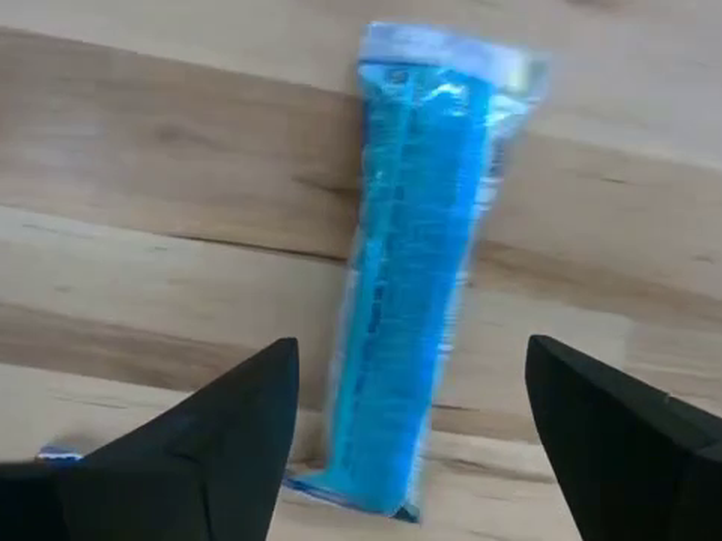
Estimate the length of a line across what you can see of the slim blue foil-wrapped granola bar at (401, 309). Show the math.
True span ≈ 12.6 cm
Opposite edges: (362, 510), (457, 34)
Apparent span = sqrt((457 - 362)^2 + (510 - 34)^2) = 485 px
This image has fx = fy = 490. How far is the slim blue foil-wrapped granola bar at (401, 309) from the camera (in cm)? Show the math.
Distance from the camera = focal length * true span / apparent span = 490 * 12.6 / 485 = 12.7 cm
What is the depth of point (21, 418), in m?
0.145
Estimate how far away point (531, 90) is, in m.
0.123
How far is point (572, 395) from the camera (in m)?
0.084
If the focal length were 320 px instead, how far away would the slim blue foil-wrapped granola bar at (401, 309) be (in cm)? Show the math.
Distance from the camera = focal length * true span / apparent span = 320 * 12.6 / 485 = 8.3 cm
